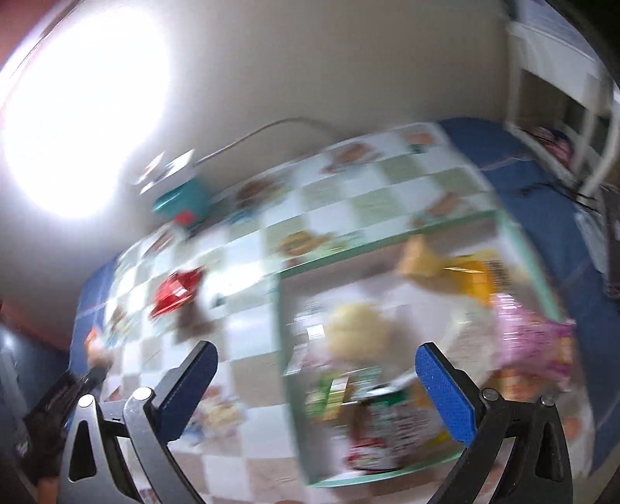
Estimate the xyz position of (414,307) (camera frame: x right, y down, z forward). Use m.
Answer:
(0.107, 0.037, 0.237)

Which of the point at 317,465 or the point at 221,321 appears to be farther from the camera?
the point at 221,321

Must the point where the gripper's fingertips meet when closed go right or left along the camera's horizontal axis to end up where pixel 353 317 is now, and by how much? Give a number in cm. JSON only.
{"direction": "right", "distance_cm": 3.5}

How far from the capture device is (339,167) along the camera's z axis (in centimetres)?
37.2

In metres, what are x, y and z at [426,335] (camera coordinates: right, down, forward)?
(0.115, 0.064, 0.220)

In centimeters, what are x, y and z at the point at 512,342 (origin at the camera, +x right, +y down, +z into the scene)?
(15.0, 5.3, 12.7)

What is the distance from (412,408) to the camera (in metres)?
0.15

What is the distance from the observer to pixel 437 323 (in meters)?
0.22

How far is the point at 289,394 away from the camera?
0.685 ft

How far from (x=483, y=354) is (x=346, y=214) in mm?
245

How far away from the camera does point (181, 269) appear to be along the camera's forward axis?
0.38m

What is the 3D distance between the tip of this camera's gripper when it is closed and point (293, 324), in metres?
0.14

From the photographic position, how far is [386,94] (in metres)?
0.33

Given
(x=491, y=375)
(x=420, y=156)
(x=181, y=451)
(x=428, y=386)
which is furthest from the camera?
(x=420, y=156)

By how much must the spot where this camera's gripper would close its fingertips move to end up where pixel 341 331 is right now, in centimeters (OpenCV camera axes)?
(2.4, 1.5, 7.8)

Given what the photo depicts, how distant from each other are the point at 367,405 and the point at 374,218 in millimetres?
229

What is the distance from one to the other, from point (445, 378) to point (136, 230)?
640mm

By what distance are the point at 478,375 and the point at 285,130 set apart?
0.45 meters

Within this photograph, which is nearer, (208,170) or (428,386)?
(428,386)

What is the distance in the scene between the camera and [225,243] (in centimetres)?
37.0

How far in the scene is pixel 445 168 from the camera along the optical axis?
1.016 feet

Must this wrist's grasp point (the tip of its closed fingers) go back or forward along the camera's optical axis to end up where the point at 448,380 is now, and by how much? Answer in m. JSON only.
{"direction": "back", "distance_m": 0.056}

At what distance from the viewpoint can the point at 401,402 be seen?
0.15m

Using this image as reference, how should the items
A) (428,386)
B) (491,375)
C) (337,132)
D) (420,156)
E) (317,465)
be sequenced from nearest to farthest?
1. (428,386)
2. (491,375)
3. (317,465)
4. (420,156)
5. (337,132)

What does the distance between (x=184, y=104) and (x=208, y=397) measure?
44.7 cm

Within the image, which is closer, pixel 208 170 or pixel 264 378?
pixel 264 378

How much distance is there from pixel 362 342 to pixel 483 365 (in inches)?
4.34
